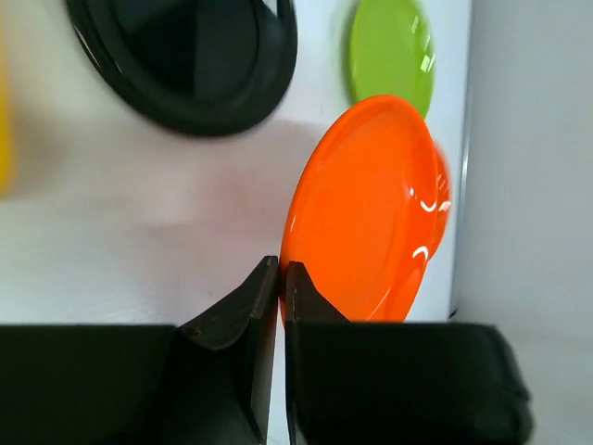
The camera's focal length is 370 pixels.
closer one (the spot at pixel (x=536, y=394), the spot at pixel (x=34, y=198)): The spot at pixel (x=34, y=198).
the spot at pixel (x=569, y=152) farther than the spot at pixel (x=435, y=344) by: 477 millimeters.
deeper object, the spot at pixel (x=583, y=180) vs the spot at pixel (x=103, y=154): The spot at pixel (x=583, y=180).
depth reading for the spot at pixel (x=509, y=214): 576 millimeters.
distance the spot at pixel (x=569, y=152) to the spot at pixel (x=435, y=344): 617 millimeters.
